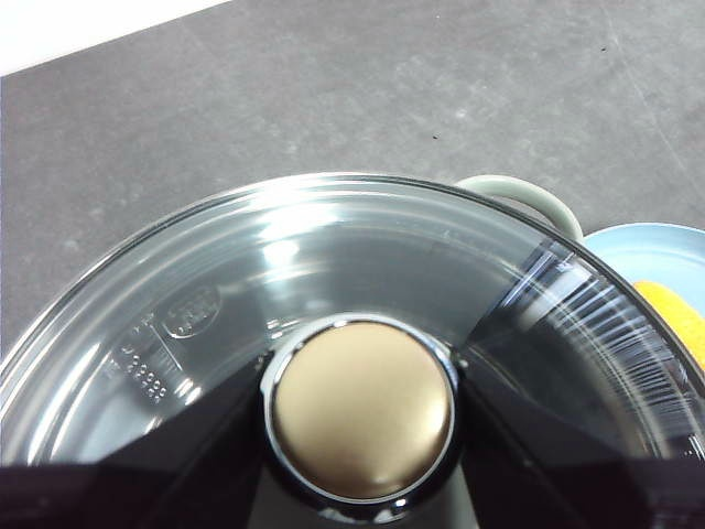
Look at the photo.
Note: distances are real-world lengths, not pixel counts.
A straight line from point column 176, row 50 to point column 542, row 431 would be 51.4 centimetres long.
A string stretched from point column 257, row 193 to point column 99, row 133 would measure 30.7 centimetres.
The picture puts point column 257, row 193 at a depth of 19.1 centimetres.
The depth of point column 176, row 50 exceeds that of point column 193, row 438 by 40.5 centimetres.
